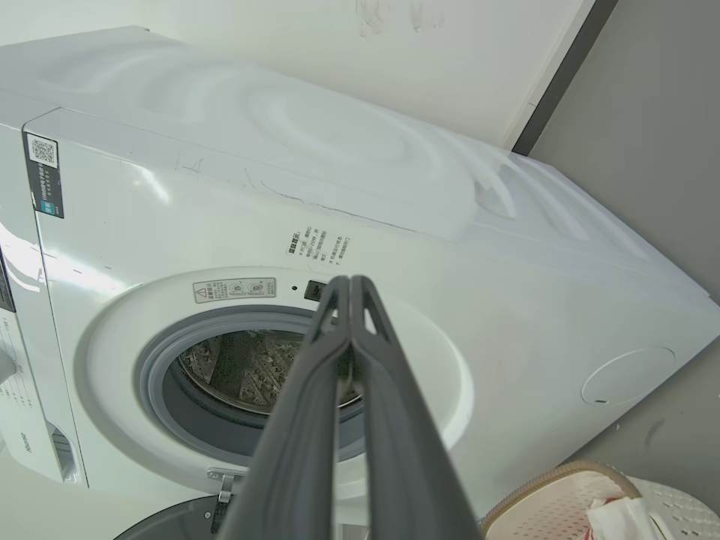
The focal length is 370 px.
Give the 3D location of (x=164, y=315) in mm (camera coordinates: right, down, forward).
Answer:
(-203, 47, 377)

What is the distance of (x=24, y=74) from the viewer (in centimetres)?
30.7

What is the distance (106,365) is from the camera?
41.6cm

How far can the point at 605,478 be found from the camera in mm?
429

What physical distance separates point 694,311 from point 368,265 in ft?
1.213

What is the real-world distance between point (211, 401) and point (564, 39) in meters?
0.964

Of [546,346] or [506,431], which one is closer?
[546,346]

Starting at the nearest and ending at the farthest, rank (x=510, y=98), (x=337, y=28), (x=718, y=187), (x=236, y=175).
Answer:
(x=236, y=175) → (x=718, y=187) → (x=337, y=28) → (x=510, y=98)

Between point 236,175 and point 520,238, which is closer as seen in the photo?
point 236,175

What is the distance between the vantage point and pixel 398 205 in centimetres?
35.1

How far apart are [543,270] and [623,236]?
0.300 meters

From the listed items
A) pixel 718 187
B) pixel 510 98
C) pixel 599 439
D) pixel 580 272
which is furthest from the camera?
pixel 510 98

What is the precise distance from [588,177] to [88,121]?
2.579ft

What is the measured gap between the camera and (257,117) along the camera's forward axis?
1.381ft

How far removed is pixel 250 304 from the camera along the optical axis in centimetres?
38.0

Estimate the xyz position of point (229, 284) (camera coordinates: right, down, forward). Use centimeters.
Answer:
(-12.8, 1.4, 35.9)

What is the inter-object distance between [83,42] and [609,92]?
0.863 m

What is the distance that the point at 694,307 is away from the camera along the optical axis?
407 mm

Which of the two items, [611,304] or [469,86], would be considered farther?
[469,86]

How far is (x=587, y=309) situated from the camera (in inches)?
15.12

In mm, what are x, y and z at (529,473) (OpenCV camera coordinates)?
(271, 327, 601)

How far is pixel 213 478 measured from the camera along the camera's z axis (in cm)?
58.7

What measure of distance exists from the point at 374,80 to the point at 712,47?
1.857 feet
